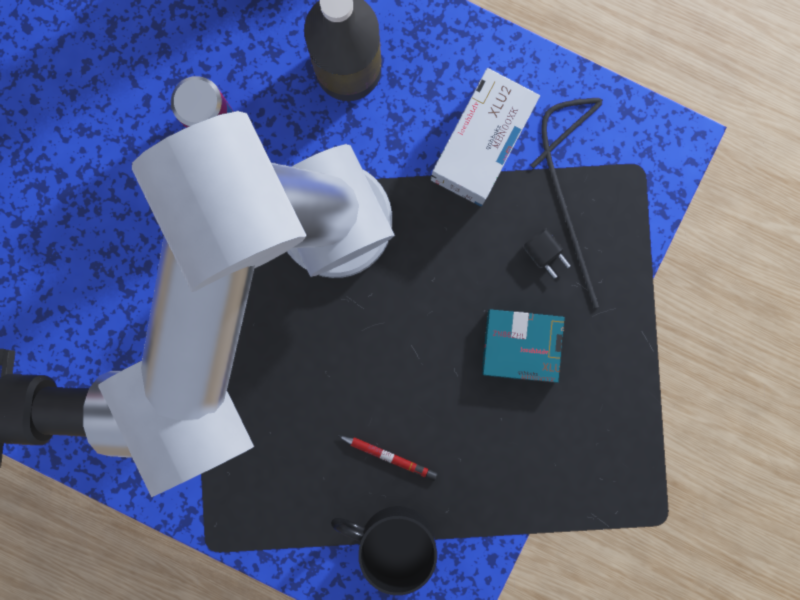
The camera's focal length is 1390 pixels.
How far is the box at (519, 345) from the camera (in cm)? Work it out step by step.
Real size: about 8.3 cm
Edges: (485, 342), (560, 349)
Size in the image = sqrt((560 - 485)^2 + (349 - 342)^2) = 75 px
Depth = focal length * real size / size in the image = 1390 * 8.3 / 75 = 153.8 cm
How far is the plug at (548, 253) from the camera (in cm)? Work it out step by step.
Real size: about 3.3 cm
Edges: (536, 263), (559, 245)
Size in the image = sqrt((559 - 536)^2 + (263 - 245)^2) = 29 px
Depth = focal length * real size / size in the image = 1390 * 3.3 / 29 = 158.2 cm
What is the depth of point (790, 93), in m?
2.376
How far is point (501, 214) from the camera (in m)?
1.570
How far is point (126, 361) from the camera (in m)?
1.564
